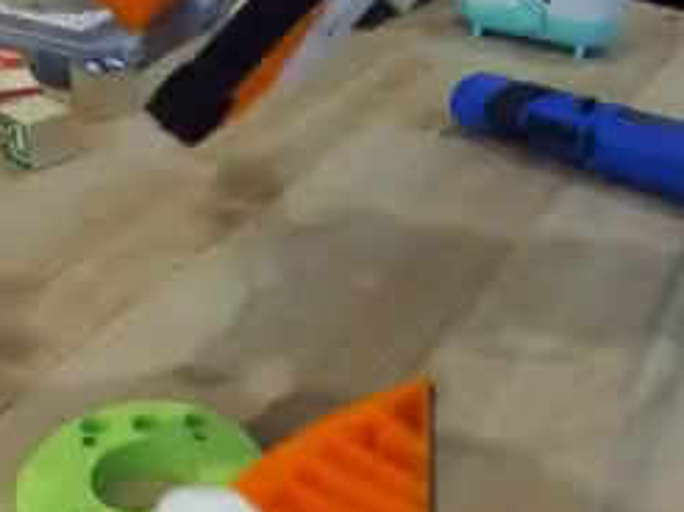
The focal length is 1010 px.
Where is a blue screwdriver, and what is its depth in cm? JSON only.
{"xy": [652, 151], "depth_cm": 60.0}
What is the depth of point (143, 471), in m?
0.38
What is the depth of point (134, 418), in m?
0.39
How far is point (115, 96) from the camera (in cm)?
62.8
